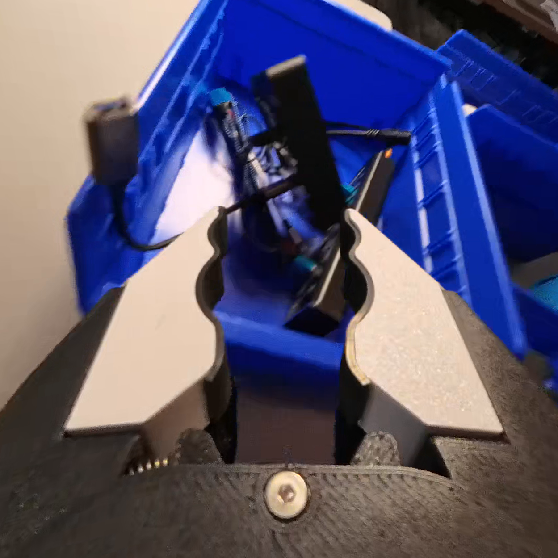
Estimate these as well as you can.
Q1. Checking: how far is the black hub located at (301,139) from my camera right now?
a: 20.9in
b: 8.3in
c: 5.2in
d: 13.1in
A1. b: 8.3in

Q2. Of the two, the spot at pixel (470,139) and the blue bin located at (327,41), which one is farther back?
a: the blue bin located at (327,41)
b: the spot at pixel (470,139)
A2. a: the blue bin located at (327,41)

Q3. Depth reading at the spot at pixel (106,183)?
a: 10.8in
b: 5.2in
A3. b: 5.2in

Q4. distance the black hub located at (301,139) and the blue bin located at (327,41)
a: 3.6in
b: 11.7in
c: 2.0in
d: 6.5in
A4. d: 6.5in

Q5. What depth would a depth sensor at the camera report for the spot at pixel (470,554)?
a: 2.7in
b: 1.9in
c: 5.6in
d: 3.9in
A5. b: 1.9in

